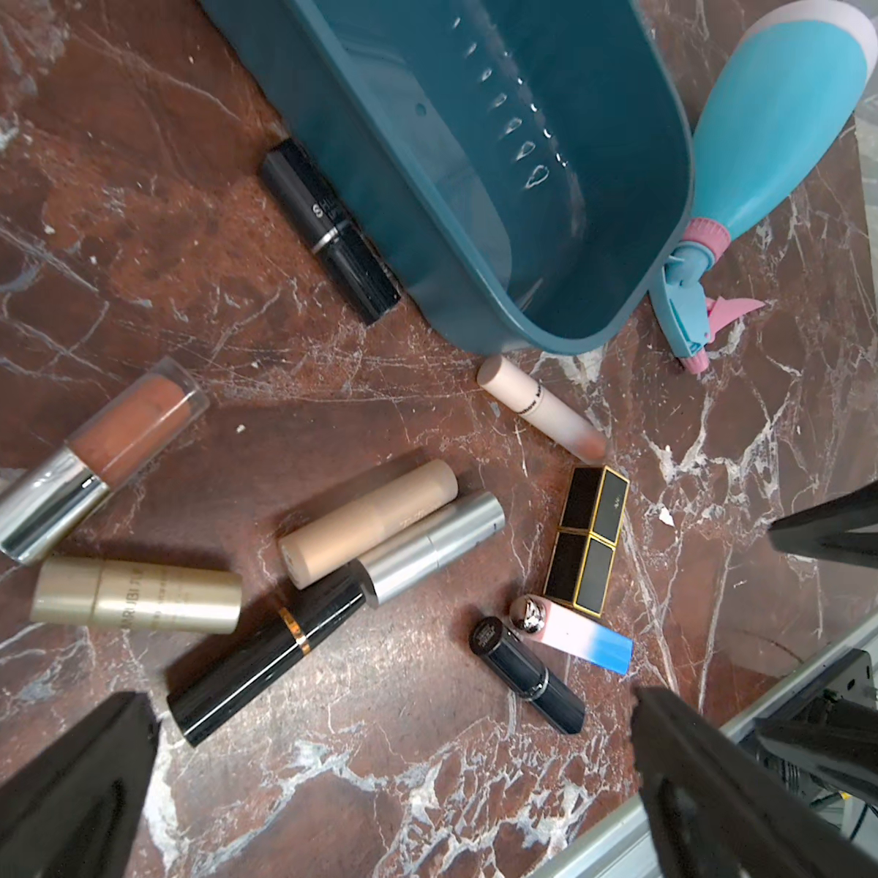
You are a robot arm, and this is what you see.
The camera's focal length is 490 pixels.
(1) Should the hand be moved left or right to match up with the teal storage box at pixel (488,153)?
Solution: Right
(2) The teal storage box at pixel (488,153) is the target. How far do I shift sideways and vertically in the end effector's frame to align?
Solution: Right by 5.4 centimeters and up by 9.6 centimeters
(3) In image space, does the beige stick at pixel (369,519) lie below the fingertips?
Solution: No
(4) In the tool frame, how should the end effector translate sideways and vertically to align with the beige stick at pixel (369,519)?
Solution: Left by 0.8 centimeters and down by 3.5 centimeters
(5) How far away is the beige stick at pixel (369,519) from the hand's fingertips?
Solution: 11.4 centimeters
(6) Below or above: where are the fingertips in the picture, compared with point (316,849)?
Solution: Above
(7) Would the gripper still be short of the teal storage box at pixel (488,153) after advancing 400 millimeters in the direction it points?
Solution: No
